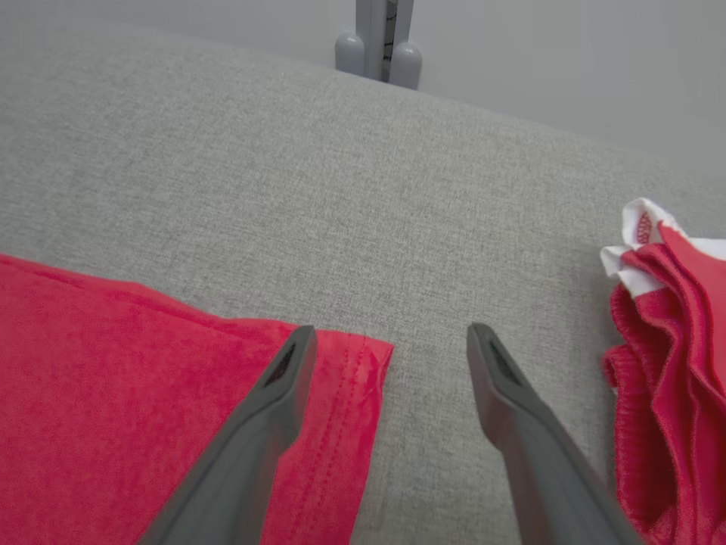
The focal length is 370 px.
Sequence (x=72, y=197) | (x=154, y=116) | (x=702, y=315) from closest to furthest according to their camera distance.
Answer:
(x=702, y=315), (x=72, y=197), (x=154, y=116)

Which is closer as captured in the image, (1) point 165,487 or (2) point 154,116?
(1) point 165,487

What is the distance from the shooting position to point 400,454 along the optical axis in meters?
0.126

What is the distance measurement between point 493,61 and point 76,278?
476mm

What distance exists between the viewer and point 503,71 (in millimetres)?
446

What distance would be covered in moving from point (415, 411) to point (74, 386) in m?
0.115

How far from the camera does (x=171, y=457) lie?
118mm

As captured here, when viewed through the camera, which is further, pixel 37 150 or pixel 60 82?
pixel 60 82

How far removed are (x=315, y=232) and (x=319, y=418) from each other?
78 millimetres

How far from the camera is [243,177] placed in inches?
7.08

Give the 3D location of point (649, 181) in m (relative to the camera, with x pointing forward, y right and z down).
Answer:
(0.211, 0.173, -0.055)

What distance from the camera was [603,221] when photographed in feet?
0.613

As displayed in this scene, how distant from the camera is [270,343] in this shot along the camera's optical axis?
0.136 meters

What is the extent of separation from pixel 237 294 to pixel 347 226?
0.180 feet

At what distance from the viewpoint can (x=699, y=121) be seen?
16.13 inches

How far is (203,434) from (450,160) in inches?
6.64

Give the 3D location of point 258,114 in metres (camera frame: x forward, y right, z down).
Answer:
(0.206, -0.057, -0.086)

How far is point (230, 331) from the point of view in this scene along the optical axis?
5.41 inches

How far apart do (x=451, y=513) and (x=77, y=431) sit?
0.122 metres

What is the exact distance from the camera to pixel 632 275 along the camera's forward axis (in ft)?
0.429

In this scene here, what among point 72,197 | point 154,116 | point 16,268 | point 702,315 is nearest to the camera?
point 702,315

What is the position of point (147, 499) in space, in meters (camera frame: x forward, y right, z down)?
(0.113, -0.064, 0.067)
